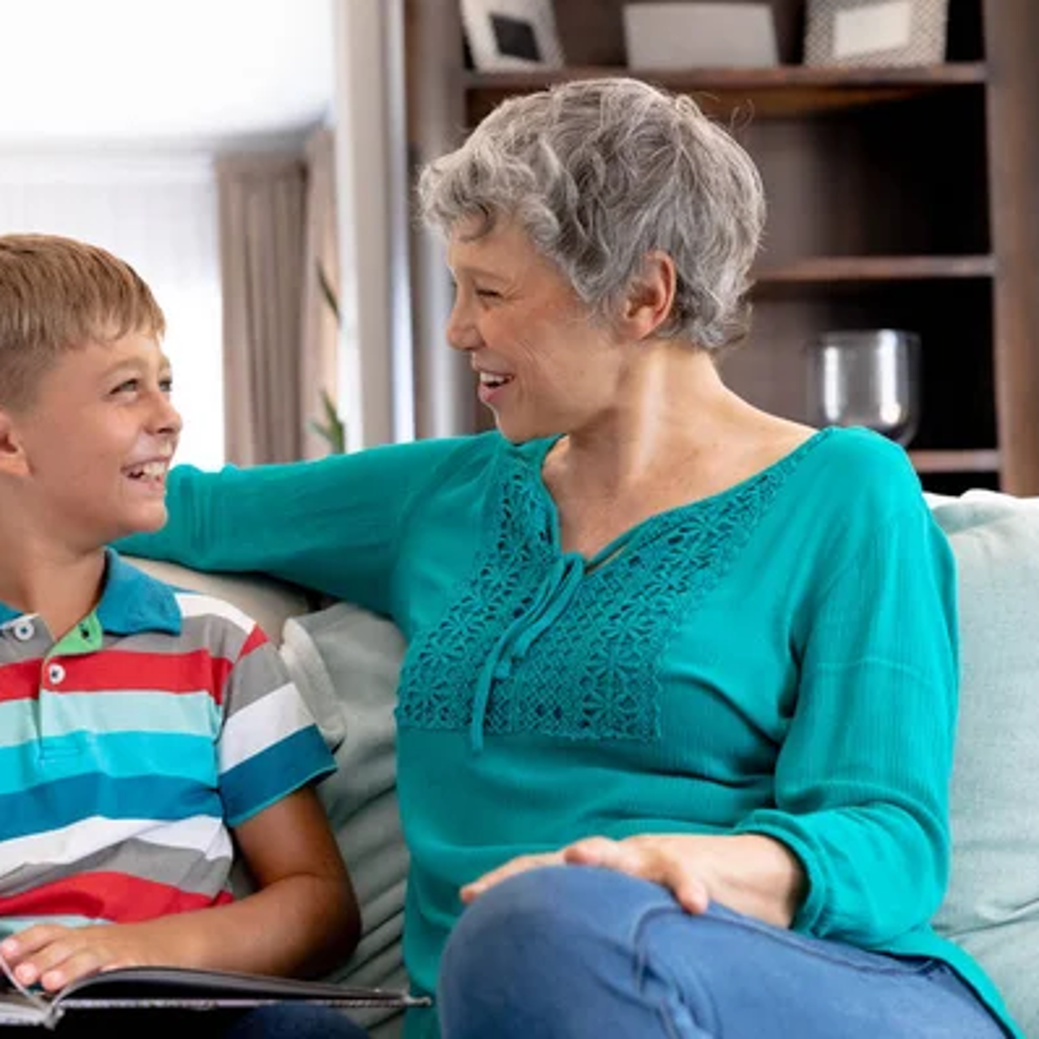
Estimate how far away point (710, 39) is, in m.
3.717
